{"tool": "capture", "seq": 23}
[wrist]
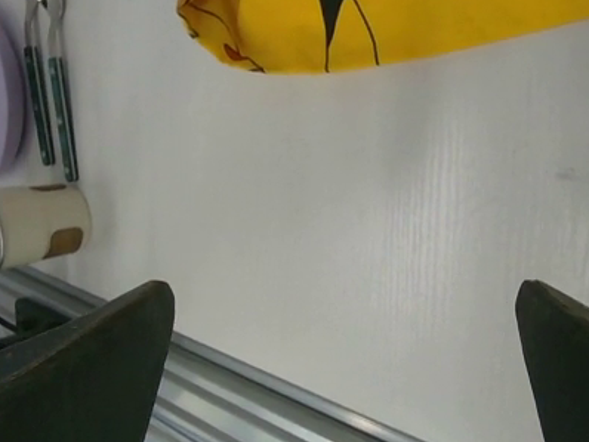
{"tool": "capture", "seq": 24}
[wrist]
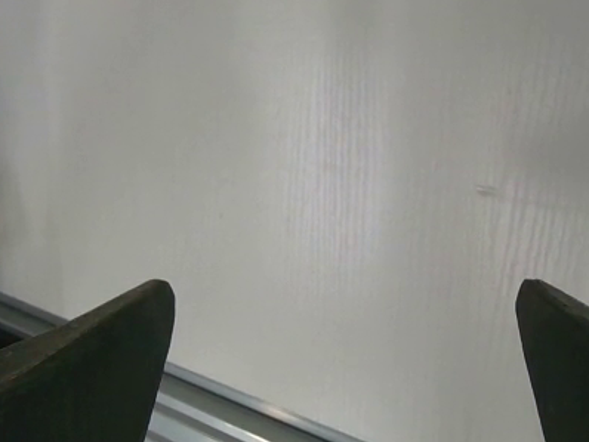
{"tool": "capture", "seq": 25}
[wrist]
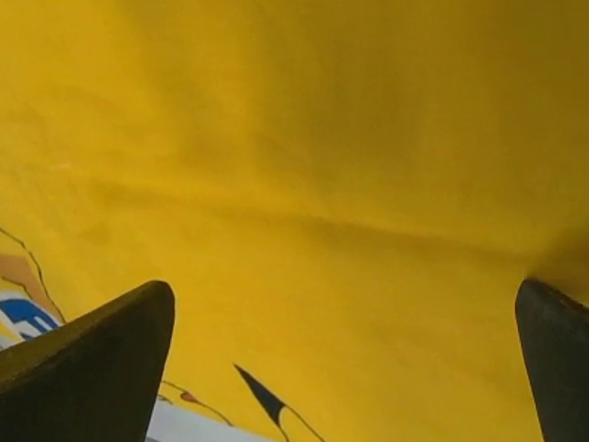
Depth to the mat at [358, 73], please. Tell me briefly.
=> About 12.7 centimeters from the camera.
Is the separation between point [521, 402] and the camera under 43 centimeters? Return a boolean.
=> true
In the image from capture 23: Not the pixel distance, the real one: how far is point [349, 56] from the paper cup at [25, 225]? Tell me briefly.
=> I get 33.6 centimeters.
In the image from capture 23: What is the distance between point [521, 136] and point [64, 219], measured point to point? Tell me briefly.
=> I get 42.3 centimeters.
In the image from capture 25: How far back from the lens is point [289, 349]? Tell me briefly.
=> Maybe 24.8 centimeters.
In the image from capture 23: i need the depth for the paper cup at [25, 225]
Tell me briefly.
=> Its depth is about 52.4 centimeters.
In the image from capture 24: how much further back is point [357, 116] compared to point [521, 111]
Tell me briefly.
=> About 5.0 centimeters.
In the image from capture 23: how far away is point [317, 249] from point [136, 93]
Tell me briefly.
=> ~21.7 centimeters
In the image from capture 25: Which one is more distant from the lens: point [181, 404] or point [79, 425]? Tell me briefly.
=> point [181, 404]
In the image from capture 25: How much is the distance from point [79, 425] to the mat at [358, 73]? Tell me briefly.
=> The distance is about 8.8 centimeters.
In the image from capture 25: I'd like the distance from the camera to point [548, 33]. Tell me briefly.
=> That's 9.9 centimeters.
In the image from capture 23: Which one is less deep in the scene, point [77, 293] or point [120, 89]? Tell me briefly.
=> Point [120, 89], it seems.
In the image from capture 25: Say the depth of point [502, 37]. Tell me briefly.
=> Somewhere near 10.4 centimeters.
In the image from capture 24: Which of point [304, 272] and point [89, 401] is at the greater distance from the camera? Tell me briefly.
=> The more distant is point [304, 272].
